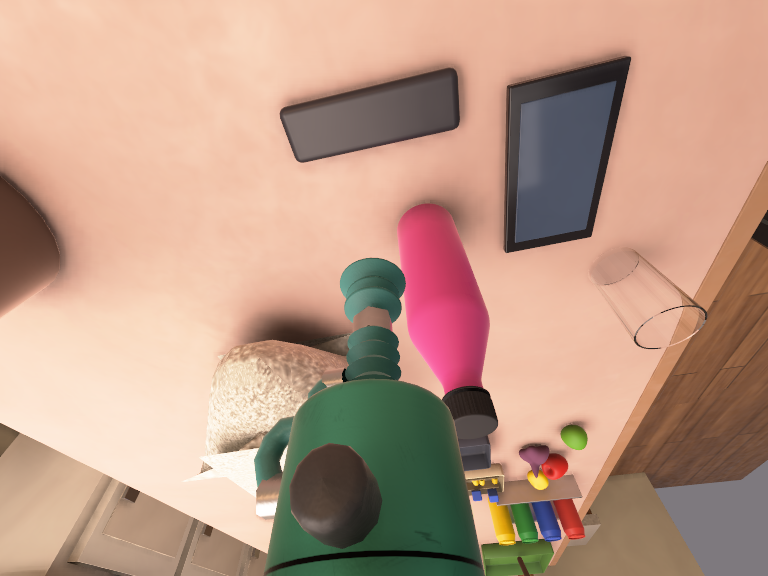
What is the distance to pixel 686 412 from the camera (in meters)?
2.26

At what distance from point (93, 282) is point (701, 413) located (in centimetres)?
328.0

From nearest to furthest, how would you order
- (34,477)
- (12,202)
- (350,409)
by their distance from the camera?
1. (350,409)
2. (12,202)
3. (34,477)

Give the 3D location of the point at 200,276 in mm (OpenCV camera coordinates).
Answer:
(-235, -15, 422)

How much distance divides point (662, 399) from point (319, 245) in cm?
267.8

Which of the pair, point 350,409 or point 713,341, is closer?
point 350,409

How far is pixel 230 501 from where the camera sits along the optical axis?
0.97 meters

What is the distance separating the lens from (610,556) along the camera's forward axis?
2.60 metres

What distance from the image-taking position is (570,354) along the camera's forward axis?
0.55 m

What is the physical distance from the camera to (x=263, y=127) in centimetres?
30.9

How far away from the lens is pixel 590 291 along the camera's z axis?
0.46 m

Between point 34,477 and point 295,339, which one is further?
point 34,477

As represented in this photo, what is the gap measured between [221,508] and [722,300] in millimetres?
2252

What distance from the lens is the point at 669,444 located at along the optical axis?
101.86 inches

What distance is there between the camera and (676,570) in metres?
2.47

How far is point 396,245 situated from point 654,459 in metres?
3.60

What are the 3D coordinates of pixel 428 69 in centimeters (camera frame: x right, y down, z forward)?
(3.8, -18.8, 28.3)

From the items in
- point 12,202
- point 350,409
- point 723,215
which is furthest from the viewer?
point 723,215

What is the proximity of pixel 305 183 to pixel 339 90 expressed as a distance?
9.5 centimetres

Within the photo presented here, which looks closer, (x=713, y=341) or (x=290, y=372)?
(x=290, y=372)

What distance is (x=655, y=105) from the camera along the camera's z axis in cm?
30.6

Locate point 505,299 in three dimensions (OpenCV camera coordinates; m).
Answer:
(0.171, 0.016, 0.463)
